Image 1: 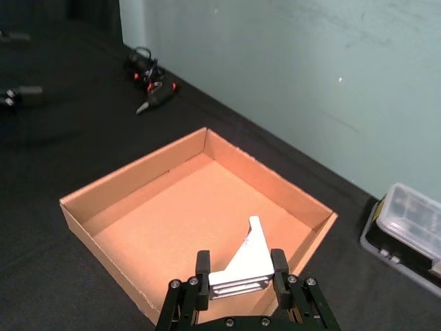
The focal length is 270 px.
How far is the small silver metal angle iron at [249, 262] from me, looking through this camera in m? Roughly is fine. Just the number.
0.15
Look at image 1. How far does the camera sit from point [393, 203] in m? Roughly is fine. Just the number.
0.31
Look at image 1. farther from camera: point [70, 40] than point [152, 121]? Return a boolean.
true
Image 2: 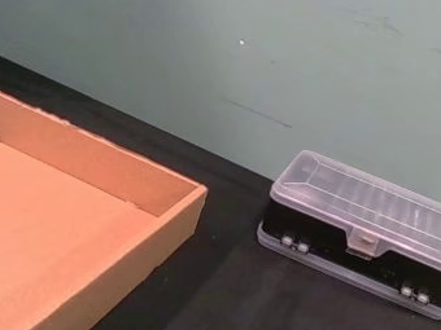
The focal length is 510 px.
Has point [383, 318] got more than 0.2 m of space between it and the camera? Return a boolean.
true
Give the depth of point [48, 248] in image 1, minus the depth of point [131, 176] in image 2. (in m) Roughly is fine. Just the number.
-0.12
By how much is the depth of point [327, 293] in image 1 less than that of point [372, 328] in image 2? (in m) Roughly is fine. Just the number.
0.05
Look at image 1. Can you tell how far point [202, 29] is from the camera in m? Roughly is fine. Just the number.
0.81
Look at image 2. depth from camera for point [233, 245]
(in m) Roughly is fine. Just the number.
0.37
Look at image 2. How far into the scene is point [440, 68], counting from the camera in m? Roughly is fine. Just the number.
0.61
